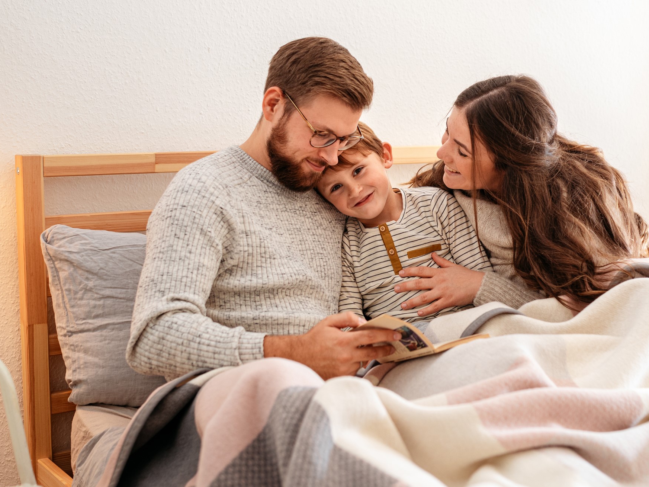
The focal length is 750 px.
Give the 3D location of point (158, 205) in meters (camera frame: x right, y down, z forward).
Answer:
(-0.28, -0.06, 1.32)

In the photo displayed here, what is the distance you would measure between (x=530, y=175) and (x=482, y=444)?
2.81 feet

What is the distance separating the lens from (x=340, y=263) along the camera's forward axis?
1500 mm

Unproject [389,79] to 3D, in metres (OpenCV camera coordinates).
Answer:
(0.17, -0.44, 2.00)

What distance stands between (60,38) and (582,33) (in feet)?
4.97

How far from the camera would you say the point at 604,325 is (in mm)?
1119

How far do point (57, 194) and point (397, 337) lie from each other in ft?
2.94

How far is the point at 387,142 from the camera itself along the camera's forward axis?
1.77 metres

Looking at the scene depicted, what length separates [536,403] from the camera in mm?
809

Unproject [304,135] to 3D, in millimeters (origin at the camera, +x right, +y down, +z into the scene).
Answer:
(-34, -192, 1356)

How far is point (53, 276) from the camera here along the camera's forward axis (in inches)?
56.9

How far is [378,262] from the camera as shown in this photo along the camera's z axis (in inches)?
58.7

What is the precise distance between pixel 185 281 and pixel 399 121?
39.3 inches

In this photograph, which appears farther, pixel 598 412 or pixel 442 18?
pixel 442 18

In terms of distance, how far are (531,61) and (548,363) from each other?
1.43 meters

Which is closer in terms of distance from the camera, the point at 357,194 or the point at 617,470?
the point at 617,470

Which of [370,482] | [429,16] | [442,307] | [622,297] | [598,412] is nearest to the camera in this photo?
[370,482]

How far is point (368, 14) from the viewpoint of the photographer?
6.38 feet

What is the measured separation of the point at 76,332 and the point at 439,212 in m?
0.74

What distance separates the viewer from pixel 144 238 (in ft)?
5.03

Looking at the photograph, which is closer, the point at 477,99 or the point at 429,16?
the point at 477,99

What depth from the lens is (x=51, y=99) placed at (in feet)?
5.24

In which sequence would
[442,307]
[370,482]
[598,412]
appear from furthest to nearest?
[442,307] > [598,412] > [370,482]
